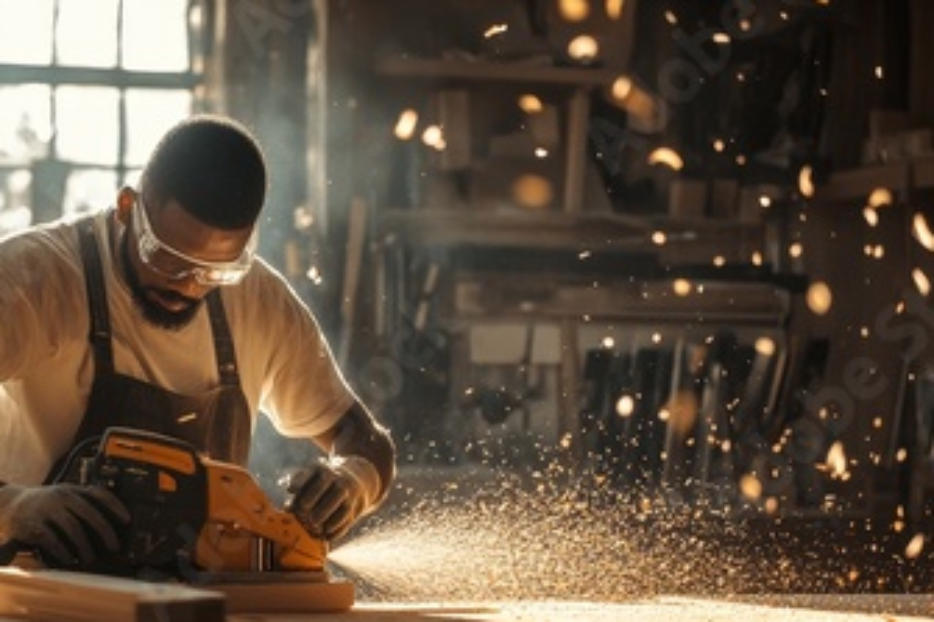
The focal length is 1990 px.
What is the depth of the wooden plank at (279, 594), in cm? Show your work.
Endpoints: (207, 588), (353, 584)
Physical size: about 20.6 cm
Size in pixels = sqrt((353 - 207)^2 + (588 - 584)^2) = 146 px
Distance = focal length * physical size / size in pixels = 1990 * 20.6 / 146 = 280.8 cm
